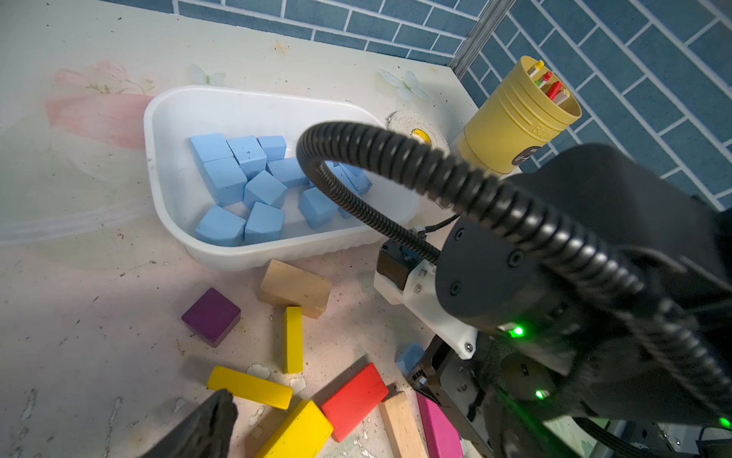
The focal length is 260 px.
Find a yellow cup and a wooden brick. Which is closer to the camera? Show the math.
Yellow cup: pixel (519, 120), depth ~ 36.1 cm
Wooden brick: pixel (291, 287), depth ~ 22.6 cm
Comparison: 22.6 < 36.1
Closer: wooden brick
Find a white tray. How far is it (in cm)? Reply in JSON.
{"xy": [191, 110], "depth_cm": 23.7}
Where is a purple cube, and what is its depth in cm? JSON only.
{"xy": [212, 317], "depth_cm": 19.4}
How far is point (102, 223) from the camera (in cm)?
21.5
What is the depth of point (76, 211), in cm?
21.1
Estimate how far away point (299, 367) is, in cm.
20.8
